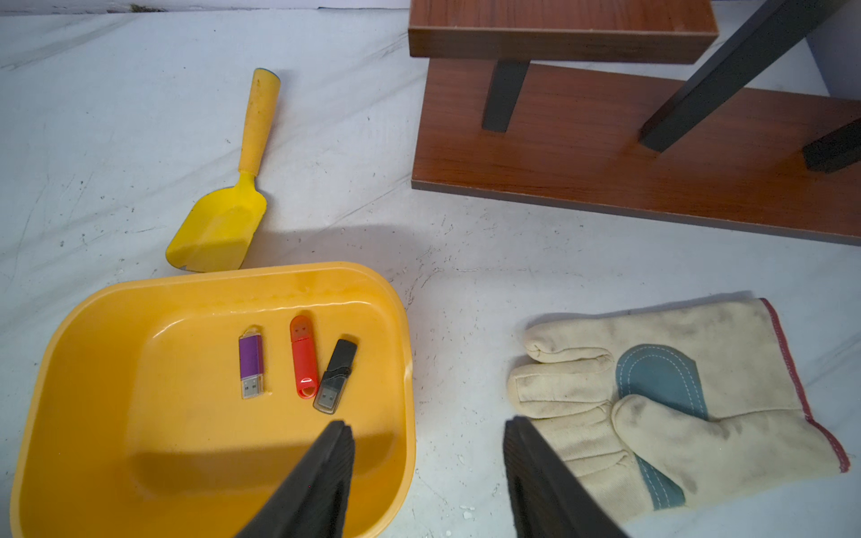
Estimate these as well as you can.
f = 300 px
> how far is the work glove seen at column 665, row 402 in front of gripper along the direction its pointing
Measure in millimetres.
Roughly 113 millimetres.
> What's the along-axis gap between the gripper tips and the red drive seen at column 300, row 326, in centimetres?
Roughly 15.1 centimetres.
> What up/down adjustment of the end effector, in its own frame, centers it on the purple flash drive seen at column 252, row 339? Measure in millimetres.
Down 84 millimetres.
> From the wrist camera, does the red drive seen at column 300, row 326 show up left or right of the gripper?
Left.
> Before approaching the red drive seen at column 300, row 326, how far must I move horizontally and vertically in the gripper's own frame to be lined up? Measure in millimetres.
Left 112 millimetres, down 76 millimetres.
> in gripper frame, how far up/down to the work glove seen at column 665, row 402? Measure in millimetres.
Down 117 millimetres.
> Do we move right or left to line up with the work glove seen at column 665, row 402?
Right.
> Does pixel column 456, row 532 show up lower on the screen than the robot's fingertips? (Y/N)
Y.
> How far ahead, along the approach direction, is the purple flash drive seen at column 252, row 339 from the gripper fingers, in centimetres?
Roughly 14.4 centimetres.
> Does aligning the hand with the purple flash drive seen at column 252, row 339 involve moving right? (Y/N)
N.
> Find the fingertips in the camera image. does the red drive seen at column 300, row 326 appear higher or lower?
Higher.
